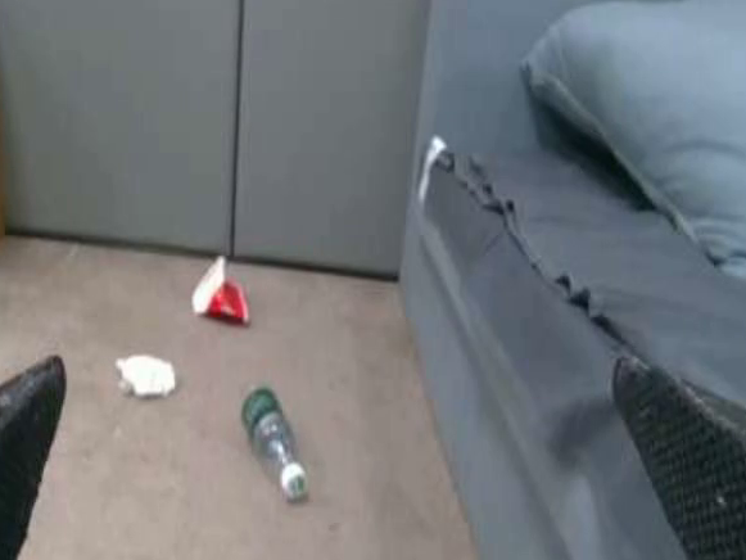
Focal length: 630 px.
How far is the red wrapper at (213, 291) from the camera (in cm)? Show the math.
Real size ~ 9.9 cm
Edges: (194, 291), (243, 291)
Size in pixels = 243 - 194 = 49 px
Distance = focal length * real size / size in pixels = 630 * 9.9 / 49 = 127.3 cm
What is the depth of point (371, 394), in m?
1.055
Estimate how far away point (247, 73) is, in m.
1.341
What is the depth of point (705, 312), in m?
0.514
